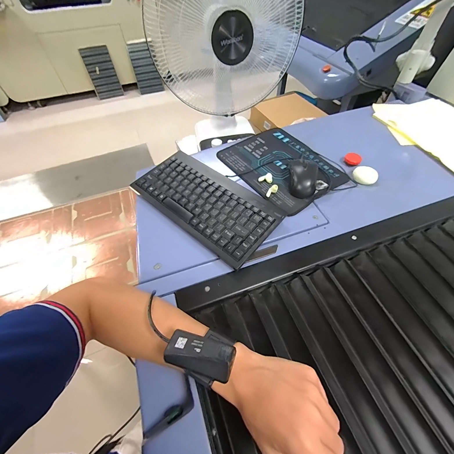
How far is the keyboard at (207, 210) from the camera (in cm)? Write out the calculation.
Edges: (160, 163), (262, 243)
Physical size ≈ 25.6 cm
Apparent size = √((262 − 160)² + (243 − 163)²) = 130 px
Focal length ≈ 220 px
Depth = focal length × physical size ÷ apparent size = 220 × 25.6 ÷ 130 = 43.3 cm
